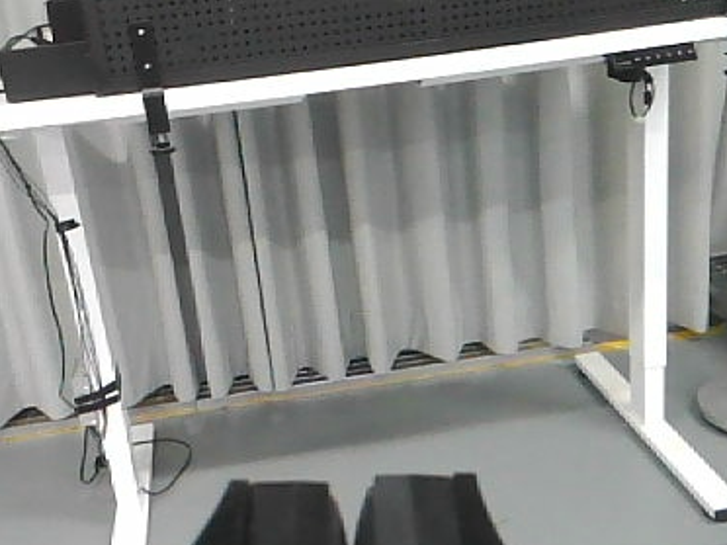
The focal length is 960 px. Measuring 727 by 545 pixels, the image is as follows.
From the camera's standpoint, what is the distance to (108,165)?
2073 millimetres

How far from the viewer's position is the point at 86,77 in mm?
1353

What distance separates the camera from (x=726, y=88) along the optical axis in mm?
2341

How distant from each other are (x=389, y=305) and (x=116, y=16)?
1.11 m

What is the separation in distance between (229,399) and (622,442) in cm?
88.7

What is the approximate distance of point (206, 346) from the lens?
218.3 centimetres

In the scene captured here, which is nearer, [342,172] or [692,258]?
[342,172]

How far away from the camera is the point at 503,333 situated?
231.5 cm

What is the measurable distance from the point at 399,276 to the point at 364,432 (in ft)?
1.30

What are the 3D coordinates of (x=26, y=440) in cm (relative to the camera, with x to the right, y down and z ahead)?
(-76.1, 38.0, 215.7)

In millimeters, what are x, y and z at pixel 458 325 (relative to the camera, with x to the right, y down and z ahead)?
(227, 129, 2310)

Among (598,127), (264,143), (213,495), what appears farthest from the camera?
(598,127)

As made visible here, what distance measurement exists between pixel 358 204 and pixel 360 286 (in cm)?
20.2

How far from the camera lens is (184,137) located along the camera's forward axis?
2.03m

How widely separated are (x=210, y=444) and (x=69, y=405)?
37.9 cm

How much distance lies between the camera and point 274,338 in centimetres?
219.6

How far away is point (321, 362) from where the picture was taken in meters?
2.27

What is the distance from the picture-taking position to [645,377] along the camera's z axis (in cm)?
190.8

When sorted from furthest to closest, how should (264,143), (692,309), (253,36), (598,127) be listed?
(692,309) → (598,127) → (264,143) → (253,36)

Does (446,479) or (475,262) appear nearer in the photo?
(446,479)

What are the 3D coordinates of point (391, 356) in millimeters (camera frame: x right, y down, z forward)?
(67, 202, 2290)

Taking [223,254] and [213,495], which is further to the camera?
[223,254]

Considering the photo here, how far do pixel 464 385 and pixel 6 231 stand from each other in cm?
107.5
